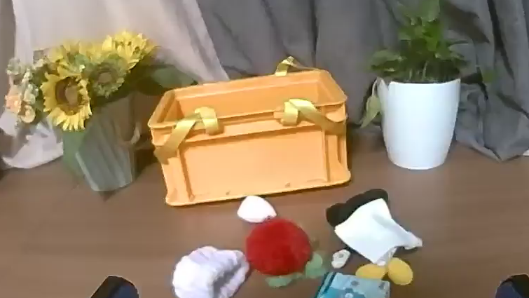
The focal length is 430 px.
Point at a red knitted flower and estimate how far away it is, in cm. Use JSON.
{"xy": [276, 246], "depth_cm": 46.9}
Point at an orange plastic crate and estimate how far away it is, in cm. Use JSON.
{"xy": [257, 135], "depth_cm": 61.4}
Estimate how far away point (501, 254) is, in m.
0.490
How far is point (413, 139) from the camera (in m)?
0.677
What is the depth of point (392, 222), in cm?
50.4
